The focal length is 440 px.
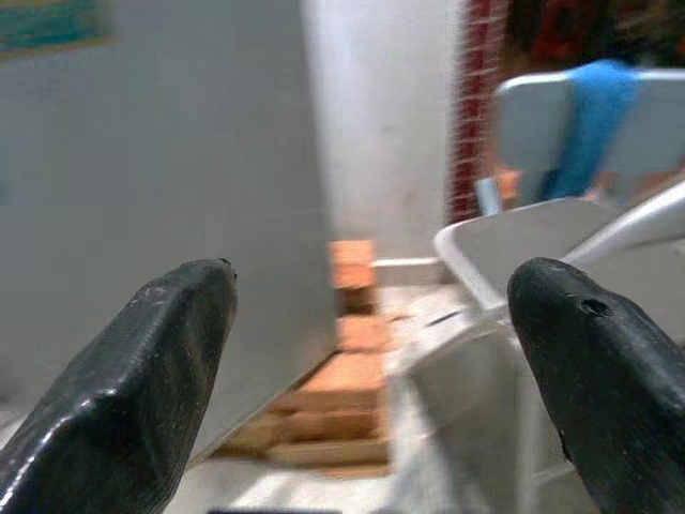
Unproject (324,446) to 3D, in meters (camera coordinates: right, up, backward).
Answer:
(-0.036, -0.359, -0.835)

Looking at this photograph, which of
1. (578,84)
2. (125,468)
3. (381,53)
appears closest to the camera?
(125,468)

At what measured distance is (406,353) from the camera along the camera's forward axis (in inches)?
41.36

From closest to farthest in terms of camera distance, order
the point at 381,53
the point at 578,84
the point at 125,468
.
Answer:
the point at 125,468
the point at 578,84
the point at 381,53

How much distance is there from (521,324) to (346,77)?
2.981ft

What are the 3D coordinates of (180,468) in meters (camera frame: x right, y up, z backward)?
(-0.028, -0.036, -0.075)

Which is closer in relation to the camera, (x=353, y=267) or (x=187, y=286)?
(x=187, y=286)

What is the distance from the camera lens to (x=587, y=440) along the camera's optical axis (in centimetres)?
7.3

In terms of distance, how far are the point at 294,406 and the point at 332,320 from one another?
0.18 m

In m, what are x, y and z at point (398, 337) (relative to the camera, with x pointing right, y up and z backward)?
(0.136, -0.199, -1.093)

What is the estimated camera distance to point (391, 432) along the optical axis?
901mm

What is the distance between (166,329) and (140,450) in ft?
0.06

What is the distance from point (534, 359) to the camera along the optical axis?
0.09 m

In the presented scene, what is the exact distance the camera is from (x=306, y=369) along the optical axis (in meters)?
0.82

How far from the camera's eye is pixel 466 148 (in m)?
0.99

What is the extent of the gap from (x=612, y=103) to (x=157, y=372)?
85.0 centimetres

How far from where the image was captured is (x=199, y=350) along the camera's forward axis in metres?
0.08

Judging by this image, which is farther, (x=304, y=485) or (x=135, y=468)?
(x=304, y=485)

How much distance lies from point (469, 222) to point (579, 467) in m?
0.75

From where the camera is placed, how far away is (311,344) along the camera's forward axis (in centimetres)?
82.0

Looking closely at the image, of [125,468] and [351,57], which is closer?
[125,468]

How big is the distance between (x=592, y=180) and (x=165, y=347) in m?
0.91

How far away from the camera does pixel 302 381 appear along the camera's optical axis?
811 millimetres
